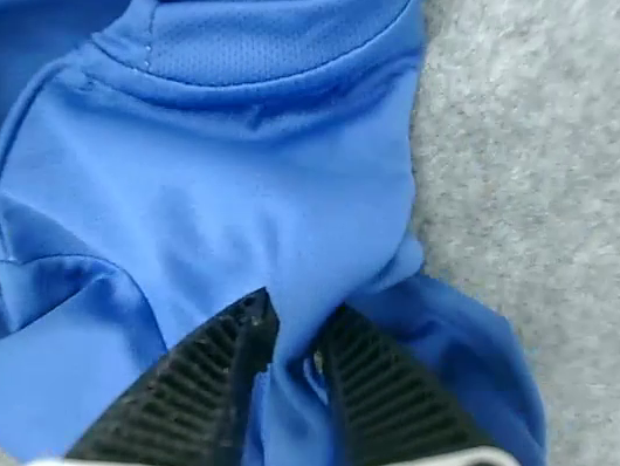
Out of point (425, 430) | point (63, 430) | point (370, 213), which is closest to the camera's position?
point (425, 430)

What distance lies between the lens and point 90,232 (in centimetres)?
15.2

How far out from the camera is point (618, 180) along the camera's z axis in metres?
0.160

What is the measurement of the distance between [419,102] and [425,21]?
21 millimetres

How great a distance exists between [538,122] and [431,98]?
0.032m

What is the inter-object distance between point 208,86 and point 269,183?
3.0 centimetres

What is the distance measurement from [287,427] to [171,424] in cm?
5.6

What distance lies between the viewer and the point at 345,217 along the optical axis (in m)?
0.134

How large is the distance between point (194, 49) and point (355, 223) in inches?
2.36

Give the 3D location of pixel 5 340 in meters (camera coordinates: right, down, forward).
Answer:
(-0.092, 0.033, 0.164)

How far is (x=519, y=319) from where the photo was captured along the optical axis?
0.176m

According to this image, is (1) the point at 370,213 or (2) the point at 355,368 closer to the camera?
(2) the point at 355,368

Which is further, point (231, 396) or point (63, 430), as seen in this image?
point (63, 430)

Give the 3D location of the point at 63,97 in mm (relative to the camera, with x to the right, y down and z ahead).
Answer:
(-67, -37, 146)

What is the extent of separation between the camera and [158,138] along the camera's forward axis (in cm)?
14.2

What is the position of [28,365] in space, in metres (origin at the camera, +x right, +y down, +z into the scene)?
(-0.086, 0.041, 0.165)

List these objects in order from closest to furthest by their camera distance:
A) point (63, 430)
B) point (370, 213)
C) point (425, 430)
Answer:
point (425, 430)
point (370, 213)
point (63, 430)

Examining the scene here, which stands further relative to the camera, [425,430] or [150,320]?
[150,320]

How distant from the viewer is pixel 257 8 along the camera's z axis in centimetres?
13.1

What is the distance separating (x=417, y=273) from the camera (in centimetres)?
15.5

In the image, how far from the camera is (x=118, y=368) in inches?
6.31

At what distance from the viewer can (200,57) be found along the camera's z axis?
136 mm

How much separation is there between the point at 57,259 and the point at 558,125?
0.151 m
